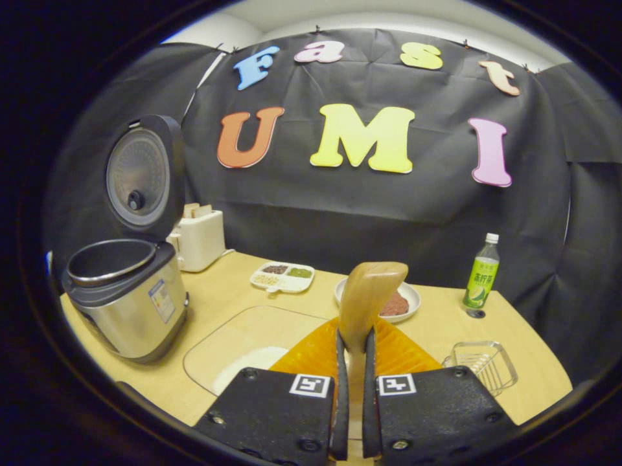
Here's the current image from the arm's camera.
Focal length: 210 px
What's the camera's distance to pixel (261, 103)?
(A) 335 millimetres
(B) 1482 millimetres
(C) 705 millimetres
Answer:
C
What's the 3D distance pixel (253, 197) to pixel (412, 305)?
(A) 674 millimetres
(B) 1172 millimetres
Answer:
A
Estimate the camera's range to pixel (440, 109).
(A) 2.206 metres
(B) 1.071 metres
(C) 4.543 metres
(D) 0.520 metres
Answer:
D
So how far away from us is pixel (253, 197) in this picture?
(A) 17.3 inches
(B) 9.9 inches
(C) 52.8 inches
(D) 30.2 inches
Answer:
D
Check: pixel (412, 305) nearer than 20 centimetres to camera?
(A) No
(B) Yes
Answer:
A
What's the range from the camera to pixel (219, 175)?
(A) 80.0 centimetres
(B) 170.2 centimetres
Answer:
A
